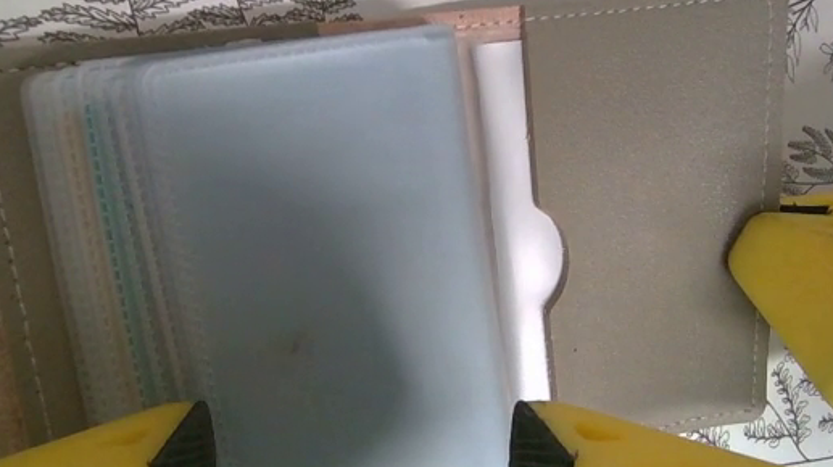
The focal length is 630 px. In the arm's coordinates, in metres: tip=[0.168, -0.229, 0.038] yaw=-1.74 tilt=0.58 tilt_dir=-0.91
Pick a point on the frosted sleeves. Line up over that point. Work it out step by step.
Frosted sleeves: pixel (313, 297)
Going straight down, the gripper lands at: (332, 405)
Gap right in the picture ≈ -0.002 m
Gap up in the picture ≈ 0.019 m
Picture right, in the arm's axes = (cos(yaw), sin(yaw)) = (cos(-1.74), sin(-1.74)) = (-0.168, -0.986)
Picture up, in the arm's axes = (-sin(yaw), cos(yaw)) = (0.986, -0.168)
Move = gap right × picture right + gap up × picture up = -0.002 × (-0.168, -0.986) + 0.019 × (0.986, -0.168) = (0.019, -0.001) m
Target = tip + move = (0.168, -0.229) + (0.019, -0.001) = (0.187, -0.230) m
Length of the move = √(0.019² + (-0.001)²) = 0.019 m
Lined up to begin with (within 0.02 m)? 0.019 < 0.02, so yes
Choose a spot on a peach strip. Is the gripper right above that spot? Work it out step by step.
Peach strip: pixel (464, 18)
Going straight down, the gripper lands at: (332, 405)
Gap right in the picture ≈ 0.035 m
Gap up in the picture ≈ 0.070 m
Picture right, in the arm's axes = (cos(yaw), sin(yaw)) = (cos(-1.74), sin(-1.74)) = (-0.168, -0.986)
Picture up, in the arm's axes = (-sin(yaw), cos(yaw)) = (0.986, -0.168)
Move = gap right × picture right + gap up × picture up = 0.035 × (-0.168, -0.986) + 0.070 × (0.986, -0.168) = (0.063, -0.046) m
Target = tip + move = (0.168, -0.229) + (0.063, -0.046) = (0.231, -0.275) m
Length of the move = √(0.063² + (-0.046)²) = 0.078 m
Lined up (within 0.02 m)? 0.078 ≥ 0.02, so no
